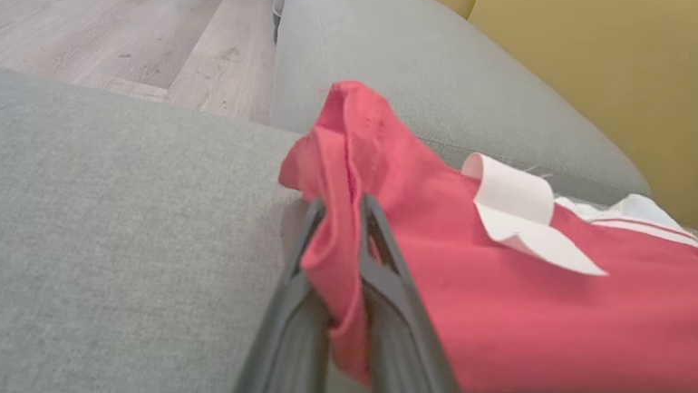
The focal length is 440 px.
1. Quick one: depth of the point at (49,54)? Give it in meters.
The point at (49,54) sits 1.068 m from the camera.
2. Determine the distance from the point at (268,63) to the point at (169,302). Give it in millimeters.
The distance from the point at (268,63) to the point at (169,302) is 1413 mm.
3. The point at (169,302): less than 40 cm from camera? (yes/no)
yes
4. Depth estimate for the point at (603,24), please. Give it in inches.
The point at (603,24) sits 36.5 in from the camera.
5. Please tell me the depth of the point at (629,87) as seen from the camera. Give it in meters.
The point at (629,87) appears at a camera distance of 0.825 m.
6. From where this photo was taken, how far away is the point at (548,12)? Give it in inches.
The camera sees the point at (548,12) at a depth of 43.7 in.
